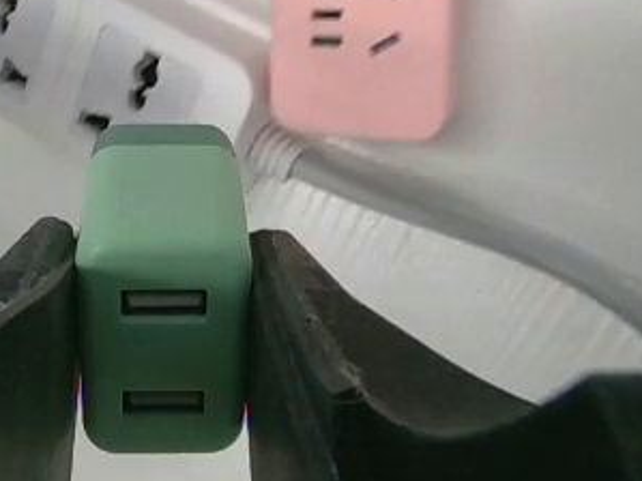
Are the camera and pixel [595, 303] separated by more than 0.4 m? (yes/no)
no
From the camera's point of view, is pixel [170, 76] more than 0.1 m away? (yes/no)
yes
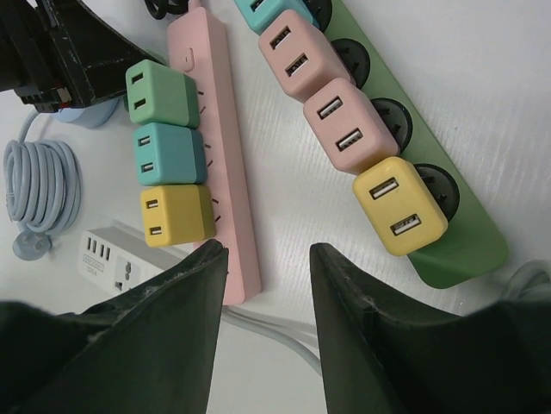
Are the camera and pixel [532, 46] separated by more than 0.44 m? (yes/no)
no
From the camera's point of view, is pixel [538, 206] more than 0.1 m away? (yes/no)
yes
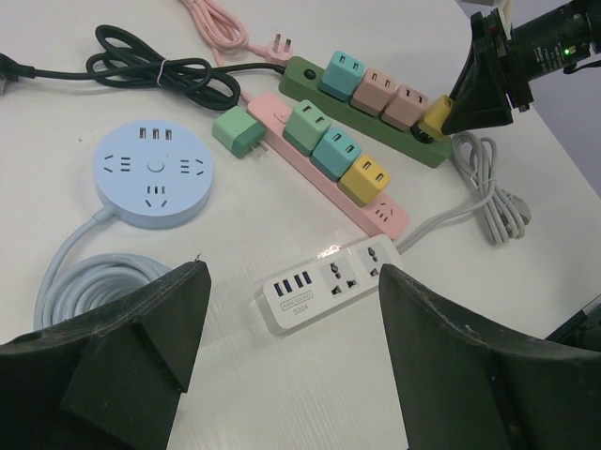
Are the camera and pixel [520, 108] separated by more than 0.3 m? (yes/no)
yes
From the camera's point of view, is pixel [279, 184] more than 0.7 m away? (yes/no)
no
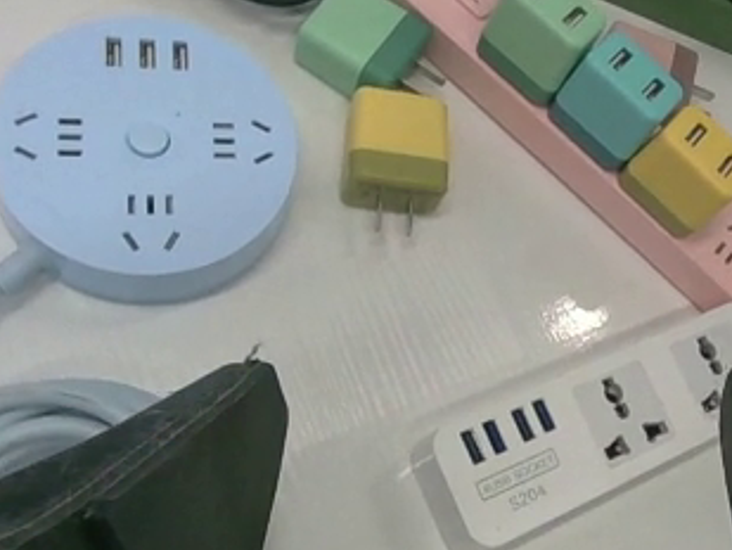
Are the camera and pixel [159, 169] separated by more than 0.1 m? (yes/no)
yes
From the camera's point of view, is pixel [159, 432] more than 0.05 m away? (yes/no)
yes
